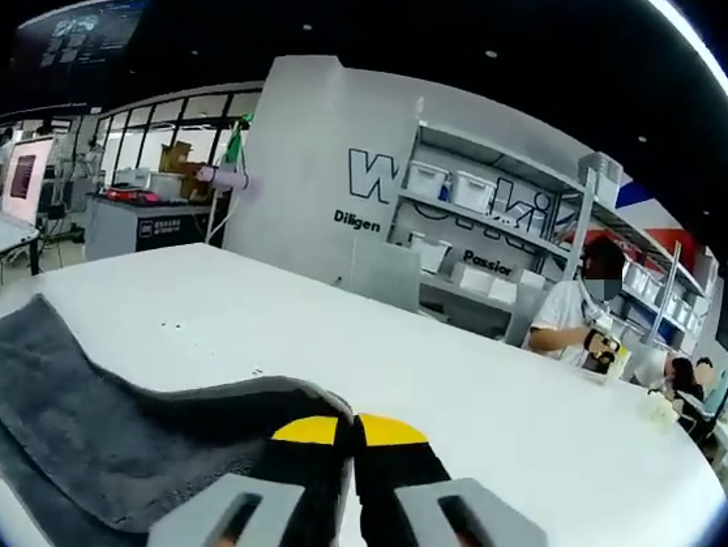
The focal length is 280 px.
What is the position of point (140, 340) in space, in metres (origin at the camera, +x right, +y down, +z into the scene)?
(-0.391, 0.115, 0.355)

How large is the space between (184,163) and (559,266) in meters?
3.740

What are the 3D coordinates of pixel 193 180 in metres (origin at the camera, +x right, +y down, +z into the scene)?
(-1.626, -0.909, 2.182)

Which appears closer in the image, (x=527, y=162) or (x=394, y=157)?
(x=527, y=162)

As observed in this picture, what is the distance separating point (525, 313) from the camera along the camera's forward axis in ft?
4.157

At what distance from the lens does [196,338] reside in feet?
1.421

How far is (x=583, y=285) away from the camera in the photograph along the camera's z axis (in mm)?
966

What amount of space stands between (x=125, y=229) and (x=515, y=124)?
3552mm

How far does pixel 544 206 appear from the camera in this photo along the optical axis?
2.174 metres

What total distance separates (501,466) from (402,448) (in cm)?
40.2

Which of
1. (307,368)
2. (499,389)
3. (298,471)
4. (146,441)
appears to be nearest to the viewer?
(298,471)

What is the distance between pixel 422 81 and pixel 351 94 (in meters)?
0.702

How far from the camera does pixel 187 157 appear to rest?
85.15 inches

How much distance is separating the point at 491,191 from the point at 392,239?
1.039 meters

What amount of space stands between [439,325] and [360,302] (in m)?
0.274

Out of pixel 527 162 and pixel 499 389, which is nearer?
pixel 499 389

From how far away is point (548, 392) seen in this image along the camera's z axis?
587 mm

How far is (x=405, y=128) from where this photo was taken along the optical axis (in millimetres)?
2286

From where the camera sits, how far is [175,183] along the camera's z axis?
2.053 meters

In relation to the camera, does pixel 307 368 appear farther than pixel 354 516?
Yes

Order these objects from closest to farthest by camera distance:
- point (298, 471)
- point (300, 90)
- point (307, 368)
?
point (298, 471), point (307, 368), point (300, 90)

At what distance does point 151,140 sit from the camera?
3.115 meters

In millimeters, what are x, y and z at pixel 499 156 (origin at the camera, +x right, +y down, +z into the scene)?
(1051, -908, 1811)
